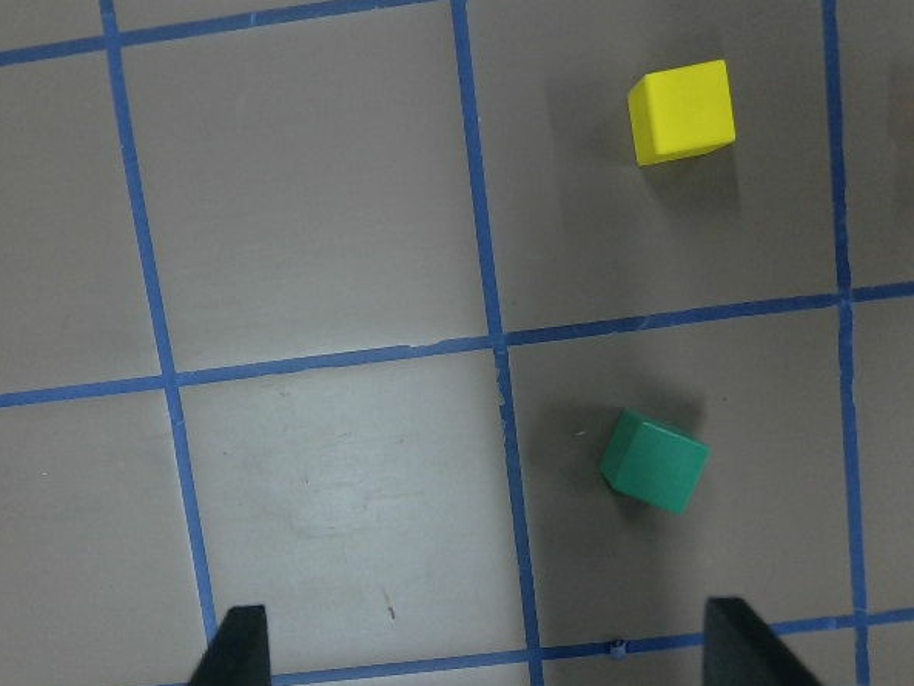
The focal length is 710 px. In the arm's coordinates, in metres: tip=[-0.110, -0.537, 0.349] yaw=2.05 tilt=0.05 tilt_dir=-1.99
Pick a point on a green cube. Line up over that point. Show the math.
Green cube: at (652, 461)
Where the gripper would land: (461, 402)
Offset right in the image ≈ 0.123 m
Offset up in the image ≈ -0.034 m
Image right, in the arm's axes = (cos(yaw), sin(yaw)) = (cos(2.05), sin(2.05)) = (-0.461, 0.887)
Image up, in the arm's axes = (-sin(yaw), cos(yaw)) = (-0.887, -0.461)
Move = offset right * image right + offset up * image up = 0.123 * (-0.461, 0.887) + (-0.034) * (-0.887, -0.461) = (-0.027, 0.125) m
Target = tip + move = (-0.110, -0.537) + (-0.027, 0.125) = (-0.137, -0.412) m
Length of the move = sqrt((-0.027)^2 + 0.125^2) = 0.128 m
Lined up to begin with (within 0.02 m)? 0.128 >= 0.02, so no
